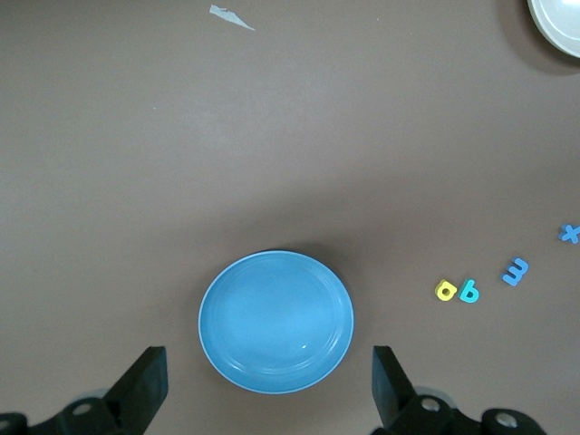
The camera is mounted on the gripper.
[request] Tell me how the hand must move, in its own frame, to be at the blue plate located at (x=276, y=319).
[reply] Left 1.1 centimetres, down 9.4 centimetres, forward 29.5 centimetres.
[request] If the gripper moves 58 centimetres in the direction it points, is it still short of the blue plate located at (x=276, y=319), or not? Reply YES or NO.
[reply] NO.
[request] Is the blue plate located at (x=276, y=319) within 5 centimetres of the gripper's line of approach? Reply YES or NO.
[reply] NO.
